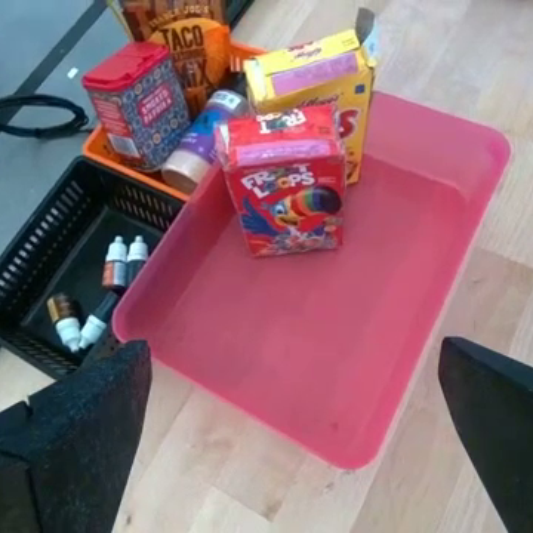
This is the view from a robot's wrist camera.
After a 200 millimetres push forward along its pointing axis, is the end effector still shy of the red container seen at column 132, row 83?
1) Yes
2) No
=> 1) Yes
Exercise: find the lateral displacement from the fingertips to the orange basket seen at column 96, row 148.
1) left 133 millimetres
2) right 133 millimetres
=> 1) left 133 millimetres
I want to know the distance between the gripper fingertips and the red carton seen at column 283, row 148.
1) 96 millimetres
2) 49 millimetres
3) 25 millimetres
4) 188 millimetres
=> 4) 188 millimetres
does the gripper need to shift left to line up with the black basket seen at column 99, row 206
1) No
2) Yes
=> 2) Yes
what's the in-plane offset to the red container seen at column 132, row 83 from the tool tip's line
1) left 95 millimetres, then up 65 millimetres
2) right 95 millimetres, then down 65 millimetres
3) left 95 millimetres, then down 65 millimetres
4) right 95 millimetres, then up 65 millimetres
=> 1) left 95 millimetres, then up 65 millimetres
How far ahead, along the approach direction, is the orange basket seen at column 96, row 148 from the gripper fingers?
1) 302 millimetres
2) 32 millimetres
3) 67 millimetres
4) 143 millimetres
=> 1) 302 millimetres
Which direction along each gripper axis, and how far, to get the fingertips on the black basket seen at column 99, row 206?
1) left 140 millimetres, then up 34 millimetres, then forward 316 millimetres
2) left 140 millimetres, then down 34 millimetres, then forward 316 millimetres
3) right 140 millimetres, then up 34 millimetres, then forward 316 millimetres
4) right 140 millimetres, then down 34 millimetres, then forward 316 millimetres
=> 2) left 140 millimetres, then down 34 millimetres, then forward 316 millimetres
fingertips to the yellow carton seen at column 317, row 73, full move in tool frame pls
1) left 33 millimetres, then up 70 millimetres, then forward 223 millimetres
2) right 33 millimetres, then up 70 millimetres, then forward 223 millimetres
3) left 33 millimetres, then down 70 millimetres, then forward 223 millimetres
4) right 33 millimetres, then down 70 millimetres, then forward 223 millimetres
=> 2) right 33 millimetres, then up 70 millimetres, then forward 223 millimetres
